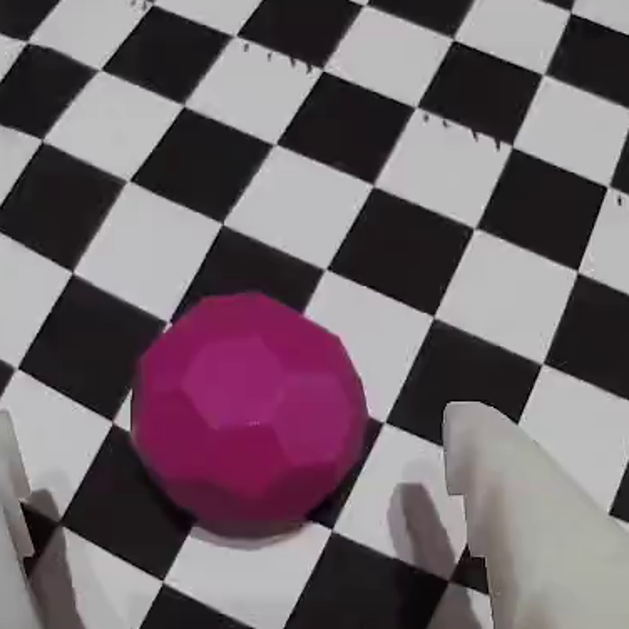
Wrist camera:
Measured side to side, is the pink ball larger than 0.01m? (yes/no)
Yes
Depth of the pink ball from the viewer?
Roughly 0.115m
